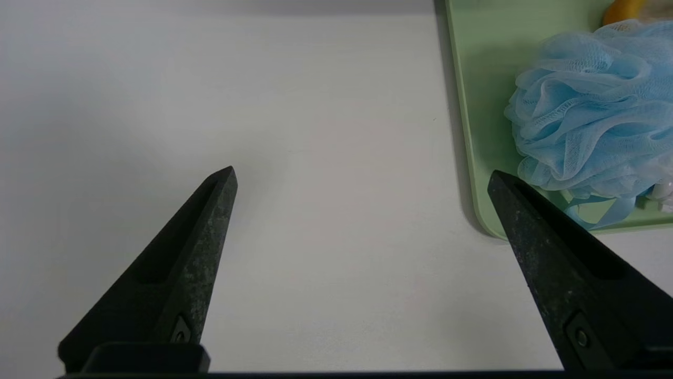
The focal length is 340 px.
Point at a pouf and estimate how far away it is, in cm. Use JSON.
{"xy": [589, 126], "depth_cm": 23.5}
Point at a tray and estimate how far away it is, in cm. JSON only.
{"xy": [468, 132], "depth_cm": 30.4}
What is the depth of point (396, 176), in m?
0.301
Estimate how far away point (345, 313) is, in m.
0.279
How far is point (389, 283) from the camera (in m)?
0.287
